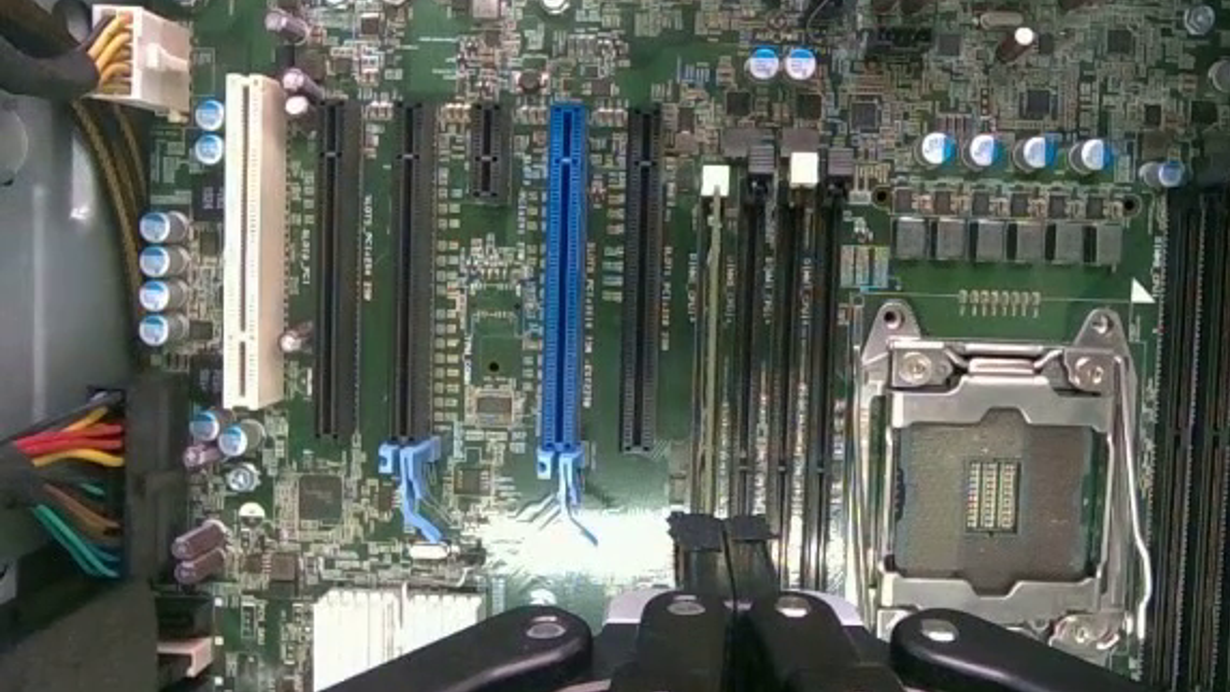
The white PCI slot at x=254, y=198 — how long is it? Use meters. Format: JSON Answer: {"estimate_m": 0.085}
